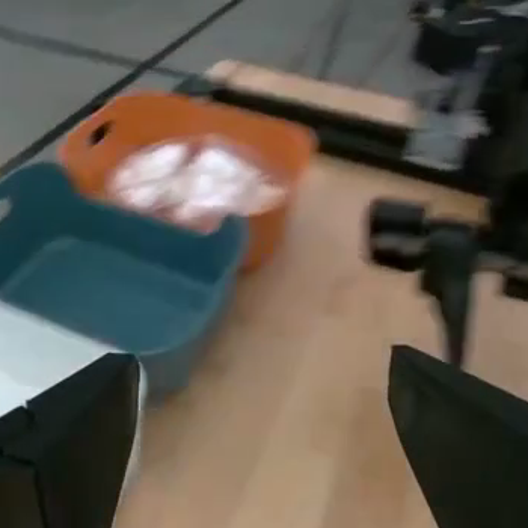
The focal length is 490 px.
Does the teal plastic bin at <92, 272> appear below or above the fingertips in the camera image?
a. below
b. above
b

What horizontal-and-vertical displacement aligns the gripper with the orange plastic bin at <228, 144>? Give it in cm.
left 0.1 cm, up 1.7 cm

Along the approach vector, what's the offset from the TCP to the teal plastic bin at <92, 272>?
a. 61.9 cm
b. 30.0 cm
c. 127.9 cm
b

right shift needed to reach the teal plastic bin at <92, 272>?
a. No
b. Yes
a

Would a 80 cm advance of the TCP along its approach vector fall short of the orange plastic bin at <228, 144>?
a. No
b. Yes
a

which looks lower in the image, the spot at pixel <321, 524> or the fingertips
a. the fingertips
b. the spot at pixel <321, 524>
b

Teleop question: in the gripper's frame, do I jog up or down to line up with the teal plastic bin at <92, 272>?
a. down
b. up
a

